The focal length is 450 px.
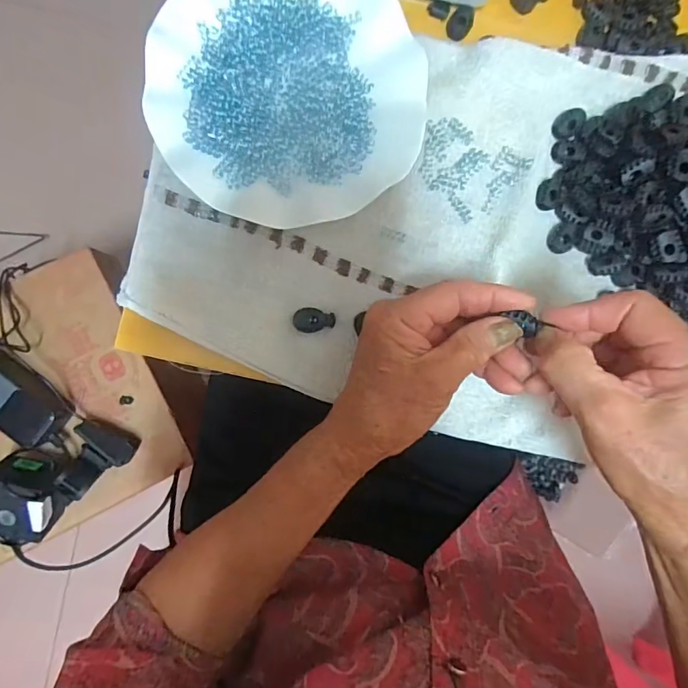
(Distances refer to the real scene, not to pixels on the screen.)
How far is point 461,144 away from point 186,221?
7.99 inches

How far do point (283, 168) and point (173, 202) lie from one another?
3.17 inches

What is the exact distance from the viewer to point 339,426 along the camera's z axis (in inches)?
10.28

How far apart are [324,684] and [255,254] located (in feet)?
0.865

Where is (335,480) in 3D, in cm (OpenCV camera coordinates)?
(-0.6, 8.1, 27.3)

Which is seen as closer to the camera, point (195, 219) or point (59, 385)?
point (195, 219)

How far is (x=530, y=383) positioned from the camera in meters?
0.272

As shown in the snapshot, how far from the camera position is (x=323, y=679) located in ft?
0.886

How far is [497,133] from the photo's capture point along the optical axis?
12.69 inches

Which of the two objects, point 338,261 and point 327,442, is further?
point 338,261

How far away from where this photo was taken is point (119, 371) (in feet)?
1.853

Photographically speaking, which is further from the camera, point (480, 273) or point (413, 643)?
point (480, 273)

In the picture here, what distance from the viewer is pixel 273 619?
33.6 cm

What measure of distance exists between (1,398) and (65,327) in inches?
4.16

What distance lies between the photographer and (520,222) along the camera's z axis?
328 millimetres

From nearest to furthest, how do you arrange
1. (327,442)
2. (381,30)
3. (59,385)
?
(327,442) → (381,30) → (59,385)

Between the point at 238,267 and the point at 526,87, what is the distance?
0.242m

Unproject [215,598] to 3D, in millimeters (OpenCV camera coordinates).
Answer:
(-81, 159, 289)

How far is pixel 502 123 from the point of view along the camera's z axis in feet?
1.056

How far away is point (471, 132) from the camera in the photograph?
12.60 inches

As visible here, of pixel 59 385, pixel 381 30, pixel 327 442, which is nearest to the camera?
pixel 327 442

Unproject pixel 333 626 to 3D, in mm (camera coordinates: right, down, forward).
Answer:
(-8, 196, 326)

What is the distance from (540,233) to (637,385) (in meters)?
0.143
